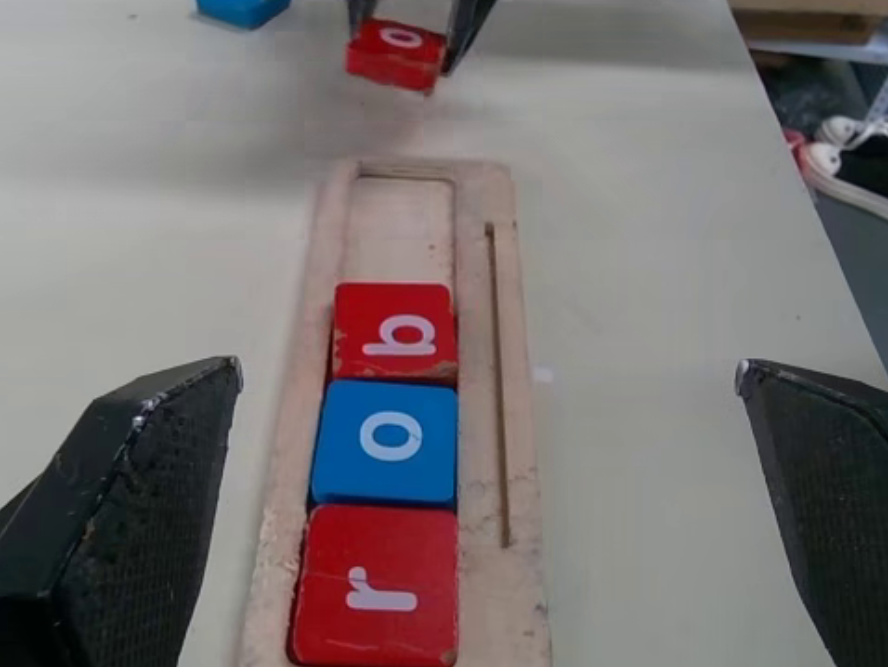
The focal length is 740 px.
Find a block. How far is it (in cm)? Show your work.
Pixel: (376, 599)
Edge pixels: (300, 585), (456, 592)
Size in pixels = √((456 − 300)² + (592 − 585)²) = 156 px
Actual size ≈ 3.0 cm
Depth = focal length × actual size / size in pixels = 740 × 3.0 / 156 = 14.2 cm
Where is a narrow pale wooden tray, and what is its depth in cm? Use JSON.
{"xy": [396, 218], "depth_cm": 22.6}
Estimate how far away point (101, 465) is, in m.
0.068
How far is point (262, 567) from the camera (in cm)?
14.8
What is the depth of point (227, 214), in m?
0.228
